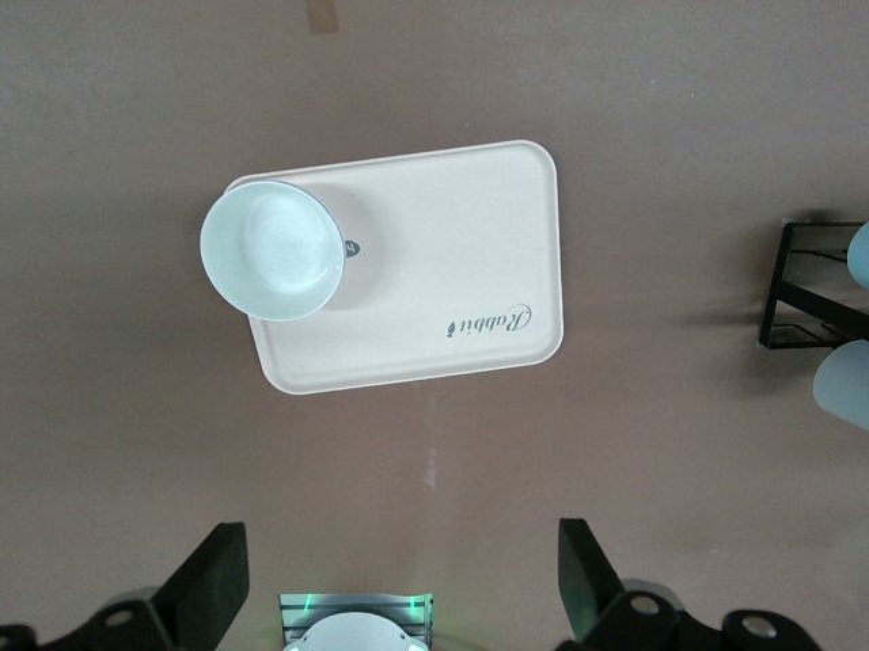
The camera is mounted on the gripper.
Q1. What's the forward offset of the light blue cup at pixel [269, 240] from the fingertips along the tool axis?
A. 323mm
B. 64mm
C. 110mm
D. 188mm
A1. A.

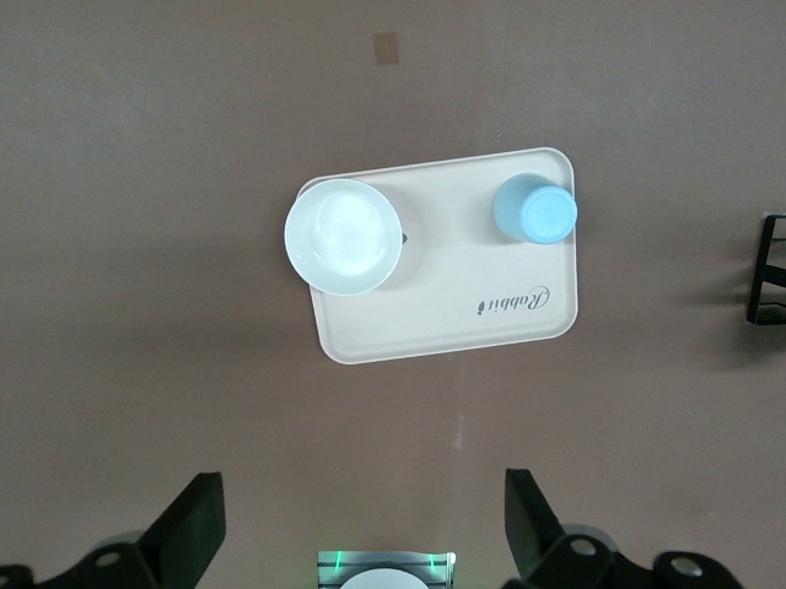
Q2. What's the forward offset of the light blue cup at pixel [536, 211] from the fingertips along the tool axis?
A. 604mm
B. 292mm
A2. B.

